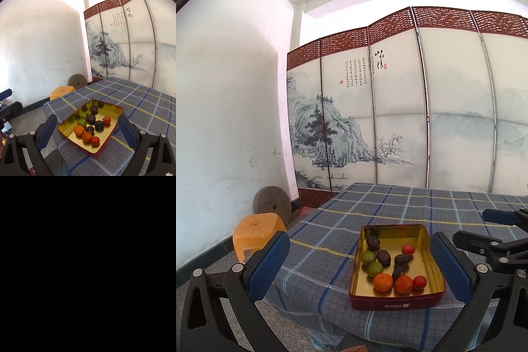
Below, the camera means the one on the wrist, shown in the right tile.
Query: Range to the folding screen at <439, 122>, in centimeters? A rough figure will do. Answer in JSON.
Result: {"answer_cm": 95}
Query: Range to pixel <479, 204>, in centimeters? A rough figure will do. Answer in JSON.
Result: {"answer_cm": 56}
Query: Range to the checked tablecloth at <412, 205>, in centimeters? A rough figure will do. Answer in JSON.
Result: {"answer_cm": 64}
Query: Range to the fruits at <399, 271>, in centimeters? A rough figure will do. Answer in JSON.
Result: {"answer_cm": 29}
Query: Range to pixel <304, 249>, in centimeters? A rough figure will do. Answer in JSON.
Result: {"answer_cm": 43}
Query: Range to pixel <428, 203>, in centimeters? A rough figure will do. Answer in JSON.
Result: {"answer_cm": 65}
